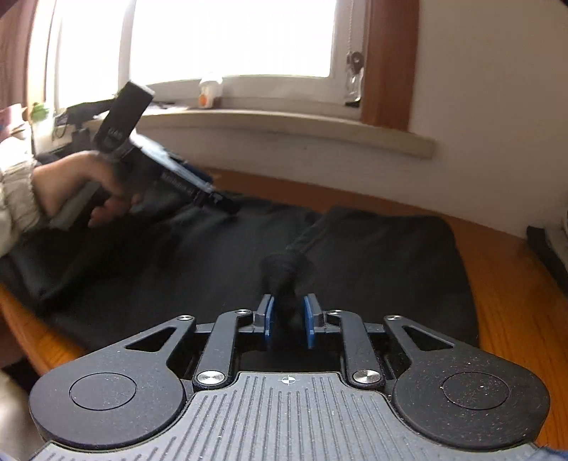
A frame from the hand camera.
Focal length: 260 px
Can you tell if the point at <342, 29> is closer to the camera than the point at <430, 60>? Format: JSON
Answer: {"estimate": false}
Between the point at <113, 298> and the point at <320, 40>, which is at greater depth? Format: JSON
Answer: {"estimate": "point at <320, 40>"}
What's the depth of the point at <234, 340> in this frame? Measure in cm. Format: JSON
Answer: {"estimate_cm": 7.8}
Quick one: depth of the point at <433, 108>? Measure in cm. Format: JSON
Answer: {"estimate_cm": 32.5}
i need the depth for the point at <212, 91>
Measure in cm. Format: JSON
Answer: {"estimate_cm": 48.4}
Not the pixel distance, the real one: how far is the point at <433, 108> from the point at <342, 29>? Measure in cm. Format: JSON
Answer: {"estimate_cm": 23.7}
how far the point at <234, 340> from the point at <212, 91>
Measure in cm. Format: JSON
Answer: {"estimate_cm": 54.2}
